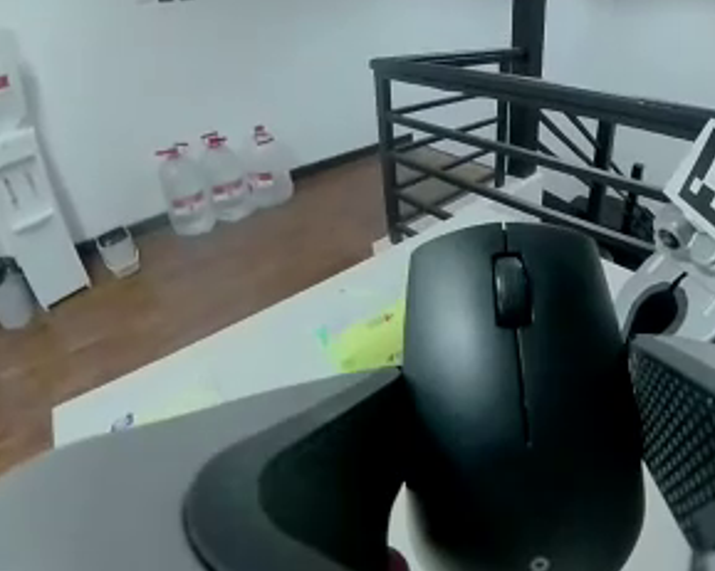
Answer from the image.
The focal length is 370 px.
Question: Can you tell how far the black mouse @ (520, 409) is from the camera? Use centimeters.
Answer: 9.4 cm

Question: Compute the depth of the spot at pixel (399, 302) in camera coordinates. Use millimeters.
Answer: 497 mm

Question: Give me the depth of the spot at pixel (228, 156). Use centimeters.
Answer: 233.2 cm

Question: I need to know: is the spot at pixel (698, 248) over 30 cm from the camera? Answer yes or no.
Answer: no

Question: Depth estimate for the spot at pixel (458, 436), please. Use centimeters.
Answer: 10.0 cm

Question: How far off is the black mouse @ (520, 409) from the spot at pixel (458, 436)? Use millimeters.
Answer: 18 mm

